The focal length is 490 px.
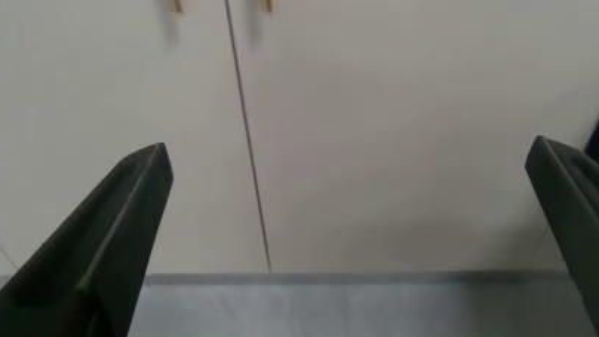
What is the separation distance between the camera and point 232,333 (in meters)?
0.740

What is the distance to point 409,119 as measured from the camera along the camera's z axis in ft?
1.719

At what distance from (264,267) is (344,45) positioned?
37.4 centimetres

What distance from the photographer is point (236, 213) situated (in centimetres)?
62.8

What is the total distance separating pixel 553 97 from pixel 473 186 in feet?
0.473

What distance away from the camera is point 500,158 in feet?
1.840

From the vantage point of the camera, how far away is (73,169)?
22.71 inches

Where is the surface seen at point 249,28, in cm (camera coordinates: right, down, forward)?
(-4.7, -13.0, 45.4)

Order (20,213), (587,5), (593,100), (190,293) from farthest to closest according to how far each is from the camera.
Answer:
(190,293) → (20,213) → (593,100) → (587,5)

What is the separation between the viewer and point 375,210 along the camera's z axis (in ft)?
2.049

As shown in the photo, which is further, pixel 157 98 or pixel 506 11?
pixel 157 98

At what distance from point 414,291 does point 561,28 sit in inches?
18.75

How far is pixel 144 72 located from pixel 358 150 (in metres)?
0.244

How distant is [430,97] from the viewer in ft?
1.653

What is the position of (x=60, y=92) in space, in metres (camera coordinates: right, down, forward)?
(-0.248, -0.078, 0.505)

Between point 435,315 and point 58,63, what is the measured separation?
0.625m

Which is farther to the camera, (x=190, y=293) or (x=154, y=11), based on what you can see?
(x=190, y=293)

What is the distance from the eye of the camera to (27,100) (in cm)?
51.1

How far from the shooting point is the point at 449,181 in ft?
1.928

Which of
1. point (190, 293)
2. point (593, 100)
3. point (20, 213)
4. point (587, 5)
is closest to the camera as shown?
point (587, 5)

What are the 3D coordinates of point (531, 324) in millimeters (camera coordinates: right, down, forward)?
(362, 243, 734)

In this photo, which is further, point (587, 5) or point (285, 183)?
point (285, 183)

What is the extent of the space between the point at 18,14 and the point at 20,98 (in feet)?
0.327
